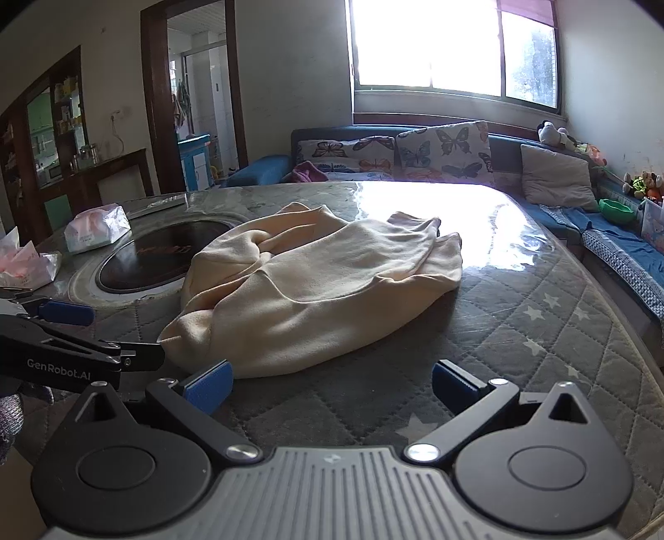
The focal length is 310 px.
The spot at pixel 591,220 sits 3.9 ft from the camera.
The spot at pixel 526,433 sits 0.2 ft from the camera.
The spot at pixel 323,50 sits 5.1 ft from the camera.
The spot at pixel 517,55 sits 5.9 ft from the camera.
